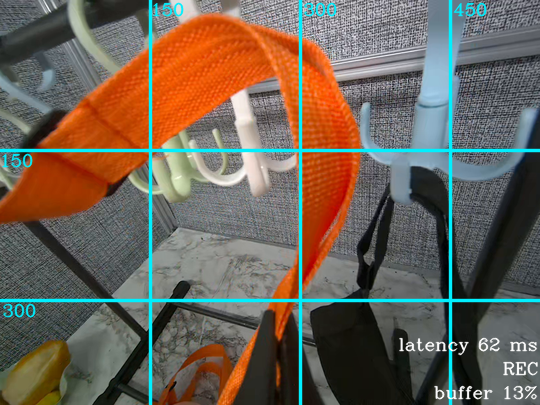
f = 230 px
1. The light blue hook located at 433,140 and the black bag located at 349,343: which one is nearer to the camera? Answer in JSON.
{"answer": "light blue hook"}
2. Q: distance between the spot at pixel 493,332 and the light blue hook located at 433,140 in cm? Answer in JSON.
{"answer_cm": 55.4}
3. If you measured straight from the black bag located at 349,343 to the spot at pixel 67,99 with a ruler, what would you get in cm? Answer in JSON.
{"answer_cm": 91.6}
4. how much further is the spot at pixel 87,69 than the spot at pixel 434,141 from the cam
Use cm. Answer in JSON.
{"answer_cm": 57.1}
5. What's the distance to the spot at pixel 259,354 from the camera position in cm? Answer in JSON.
{"answer_cm": 7.3}
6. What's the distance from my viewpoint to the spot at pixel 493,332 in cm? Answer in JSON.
{"answer_cm": 44.0}
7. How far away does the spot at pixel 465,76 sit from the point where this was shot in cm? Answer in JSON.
{"answer_cm": 33.9}
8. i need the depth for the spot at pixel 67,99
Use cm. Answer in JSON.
{"answer_cm": 68.4}
